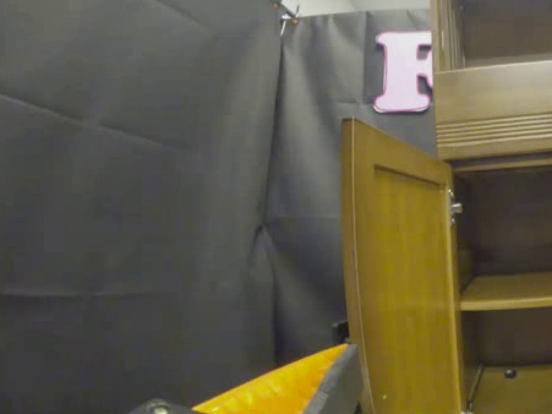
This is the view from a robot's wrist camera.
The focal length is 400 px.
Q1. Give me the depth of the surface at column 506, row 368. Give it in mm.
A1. 777

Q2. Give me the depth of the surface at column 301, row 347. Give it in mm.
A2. 1168

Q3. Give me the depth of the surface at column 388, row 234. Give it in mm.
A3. 369

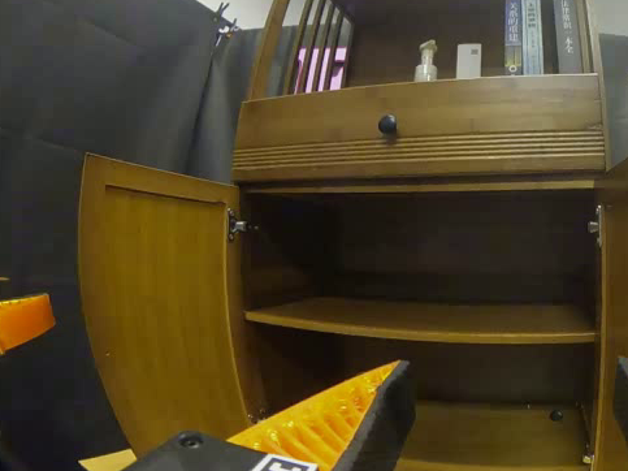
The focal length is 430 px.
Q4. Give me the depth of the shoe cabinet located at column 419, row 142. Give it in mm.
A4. 528

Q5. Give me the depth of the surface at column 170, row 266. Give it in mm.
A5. 571

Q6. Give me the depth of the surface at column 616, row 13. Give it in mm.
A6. 1184

